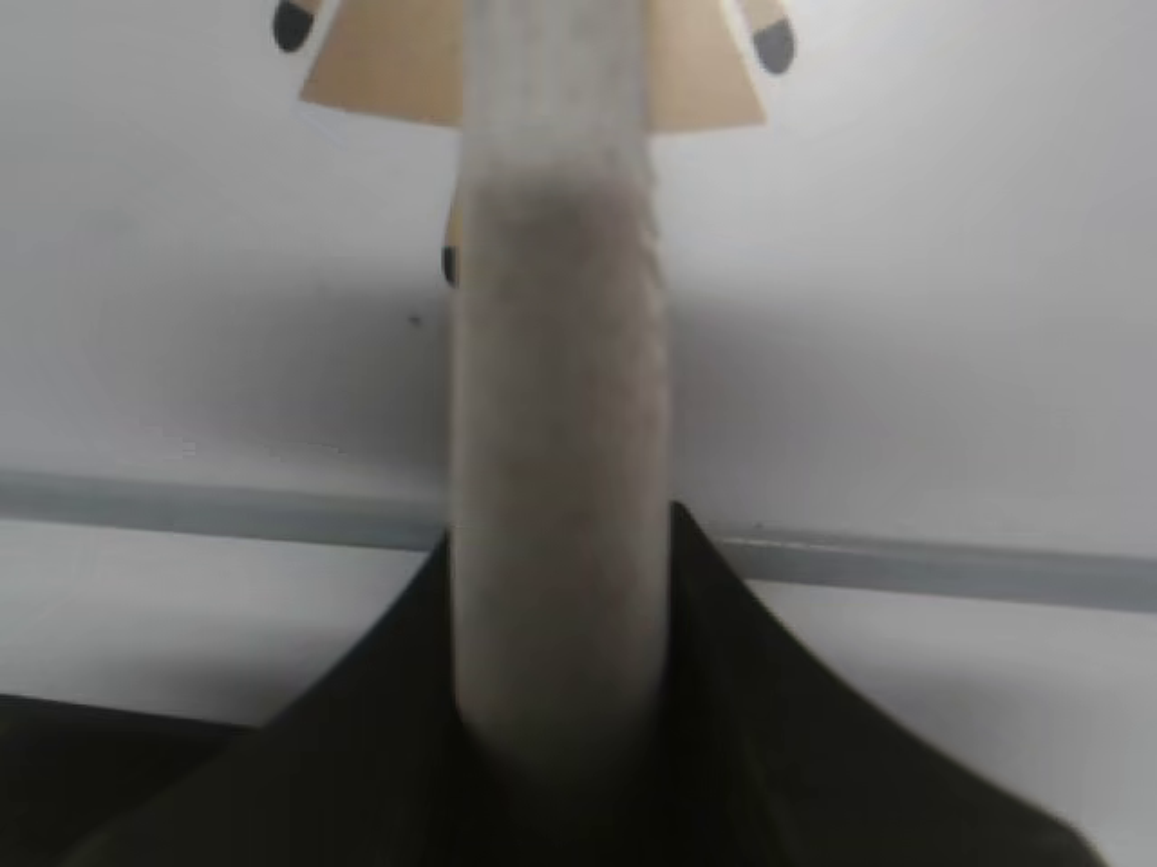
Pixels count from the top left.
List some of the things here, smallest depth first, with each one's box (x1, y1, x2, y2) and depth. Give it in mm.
white panel: [0, 0, 1157, 556]; 117 mm
white panel: [0, 522, 1157, 867]; 134 mm

